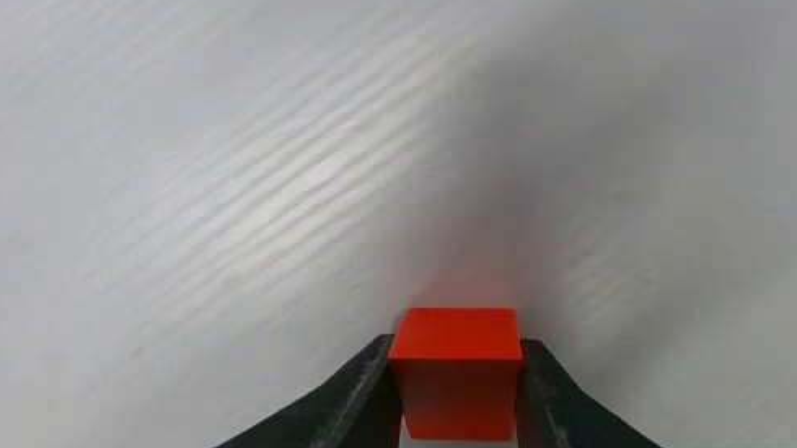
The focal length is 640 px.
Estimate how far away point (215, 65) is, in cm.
13.5
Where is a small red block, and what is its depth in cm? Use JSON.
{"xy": [455, 370], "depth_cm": 12.5}
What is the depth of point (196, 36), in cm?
13.3
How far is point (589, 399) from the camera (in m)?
0.10
